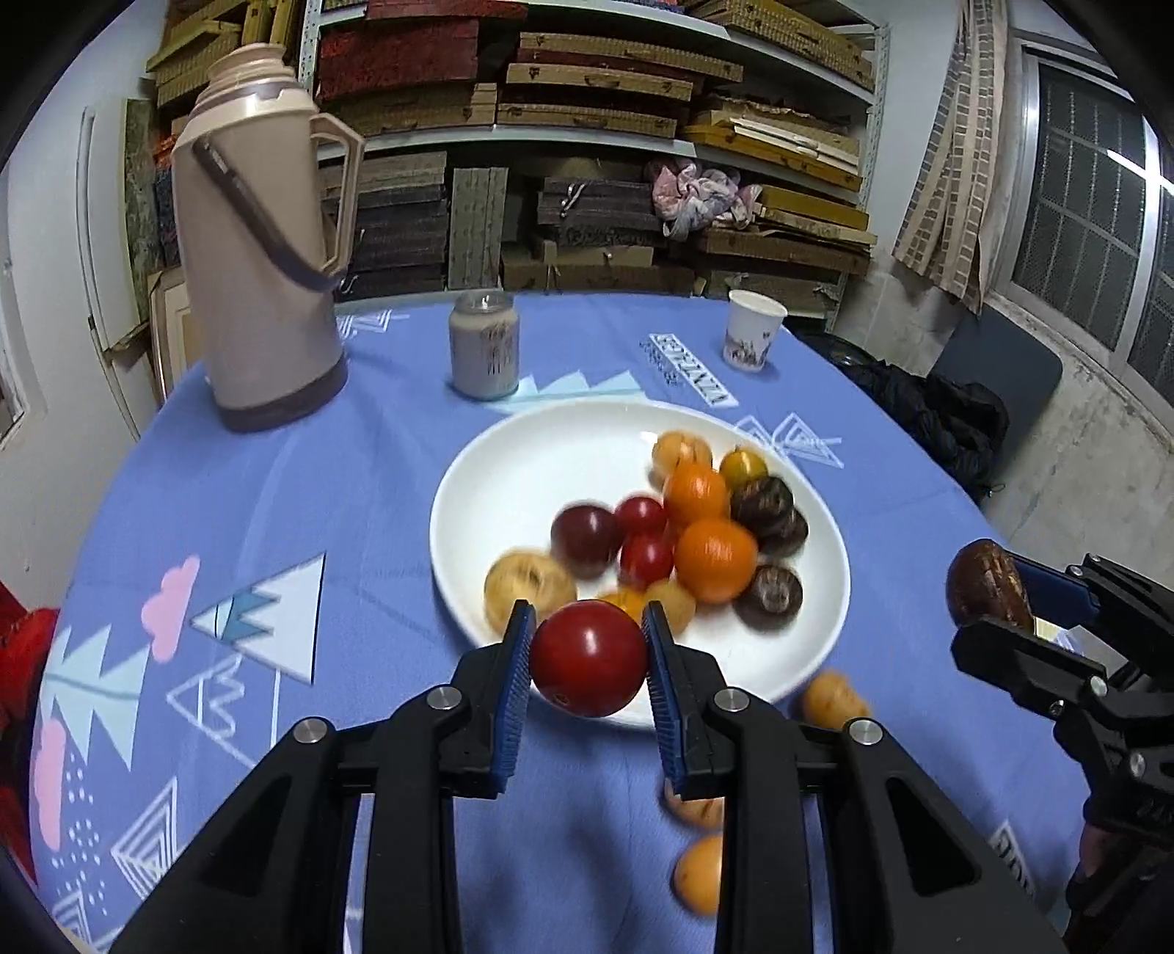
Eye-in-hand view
<question>distance from camera to the red cherry tomato at x=588, y=654 in cm?</question>
<answer>9.9</answer>
<question>is the red cherry tomato at x=588, y=654 thinner than 5.9 centimetres across
Answer yes or no.</question>
<answer>Yes.</answer>
<question>farther from camera: the tan fruit at x=536, y=577 or the paper cup at x=756, y=316?</question>
<answer>paper cup</answer>
<question>What is the distance between the tan fruit at x=536, y=577 and the plate at x=540, y=461, measured point to point in cm?</question>
<answer>13.0</answer>
